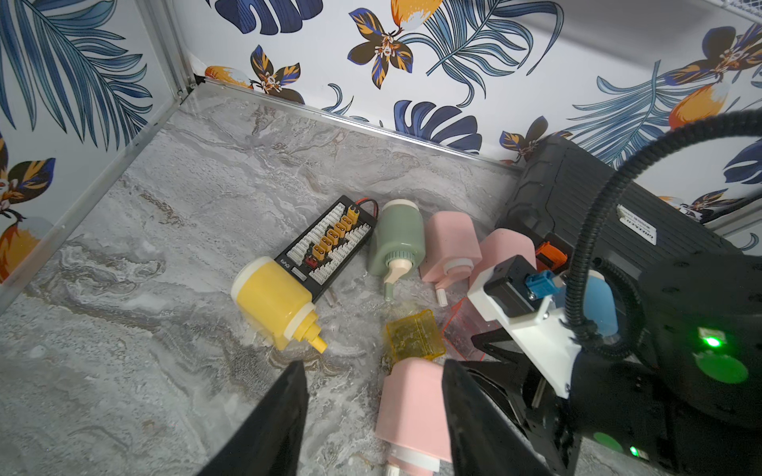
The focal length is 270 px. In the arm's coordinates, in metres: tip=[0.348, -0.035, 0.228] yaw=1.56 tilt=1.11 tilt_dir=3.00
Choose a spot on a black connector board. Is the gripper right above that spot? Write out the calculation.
Black connector board: pixel (330, 243)
Spot straight below the gripper: (321, 411)
Error right in the image ≈ -0.011 m, ignoring height (the point only appears right of the landing spot because of the viewpoint)
Error up in the image ≈ 0.165 m
Image right, in the arm's axes = (cos(yaw), sin(yaw)) = (cos(1.56), sin(1.56)) = (0.011, 1.000)
Image up, in the arm's axes = (-sin(yaw), cos(yaw)) = (-1.000, 0.011)
Move = error right * image right + error up * image up = -0.011 * (0.011, 1.000) + 0.165 * (-1.000, 0.011) = (-0.165, -0.009) m
Goal = tip + move = (0.348, -0.035) + (-0.165, -0.009) = (0.183, -0.044) m
Length of the move = sqrt((-0.165)^2 + (-0.009)^2) = 0.165 m
Lined up (within 0.02 m)? 0.165 >= 0.02, so no
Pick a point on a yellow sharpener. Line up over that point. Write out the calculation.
Yellow sharpener: pixel (276, 306)
Spot straight below the gripper: (321, 411)
Error right in the image ≈ -0.053 m
Error up in the image ≈ 0.066 m
Image right, in the arm's axes = (cos(yaw), sin(yaw)) = (cos(1.56), sin(1.56)) = (0.011, 1.000)
Image up, in the arm's axes = (-sin(yaw), cos(yaw)) = (-1.000, 0.011)
Move = error right * image right + error up * image up = -0.053 * (0.011, 1.000) + 0.066 * (-1.000, 0.011) = (-0.067, -0.052) m
Goal = tip + move = (0.348, -0.035) + (-0.067, -0.052) = (0.281, -0.087) m
Length of the move = sqrt((-0.067)^2 + (-0.052)^2) = 0.085 m
Lined up already (within 0.02 m)? 0.085 >= 0.02, so no
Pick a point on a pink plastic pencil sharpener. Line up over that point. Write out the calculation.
Pink plastic pencil sharpener: pixel (412, 407)
Spot straight below the gripper: (321, 411)
Error right in the image ≈ 0.067 m
Error up in the image ≈ -0.001 m
Image right, in the arm's axes = (cos(yaw), sin(yaw)) = (cos(1.56), sin(1.56)) = (0.011, 1.000)
Image up, in the arm's axes = (-sin(yaw), cos(yaw)) = (-1.000, 0.011)
Move = error right * image right + error up * image up = 0.067 * (0.011, 1.000) + (-0.001) * (-1.000, 0.011) = (0.002, 0.067) m
Goal = tip + move = (0.348, -0.035) + (0.002, 0.067) = (0.350, 0.032) m
Length of the move = sqrt(0.002^2 + 0.067^2) = 0.067 m
Lined up already (within 0.02 m)? 0.067 >= 0.02, so no
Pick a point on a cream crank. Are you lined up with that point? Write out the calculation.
Cream crank: pixel (399, 266)
Spot straight below the gripper: (321, 411)
Error right in the image ≈ 0.067 m
Error up in the image ≈ 0.125 m
Image right, in the arm's axes = (cos(yaw), sin(yaw)) = (cos(1.56), sin(1.56)) = (0.011, 1.000)
Image up, in the arm's axes = (-sin(yaw), cos(yaw)) = (-1.000, 0.011)
Move = error right * image right + error up * image up = 0.067 * (0.011, 1.000) + 0.125 * (-1.000, 0.011) = (-0.124, 0.068) m
Goal = tip + move = (0.348, -0.035) + (-0.124, 0.068) = (0.224, 0.033) m
Length of the move = sqrt((-0.124)^2 + 0.068^2) = 0.141 m
Lined up (within 0.02 m)? 0.141 >= 0.02, so no
